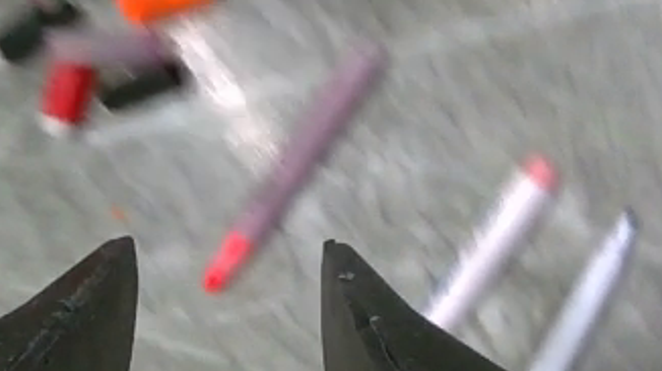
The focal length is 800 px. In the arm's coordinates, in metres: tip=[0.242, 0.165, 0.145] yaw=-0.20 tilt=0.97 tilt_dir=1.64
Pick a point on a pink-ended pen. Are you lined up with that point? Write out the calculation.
Pink-ended pen: at (356, 73)
Spot straight below the gripper: (381, 231)
Offset right in the picture ~ -0.008 m
Offset up in the picture ~ 0.054 m
Picture right, in the arm's axes = (cos(yaw), sin(yaw)) = (cos(-0.20), sin(-0.20)) = (0.980, -0.199)
Picture up, in the arm's axes = (-sin(yaw), cos(yaw)) = (0.199, 0.980)
Move = offset right * picture right + offset up * picture up = -0.008 * (0.980, -0.199) + 0.054 * (0.199, 0.980) = (0.003, 0.055) m
New position = tip + move = (0.242, 0.165) + (0.003, 0.055) = (0.245, 0.220) m
Length of the move = sqrt(0.003**2 + 0.055**2) = 0.055 m
Lined up (within 0.02 m)? 0.055 >= 0.02, so no
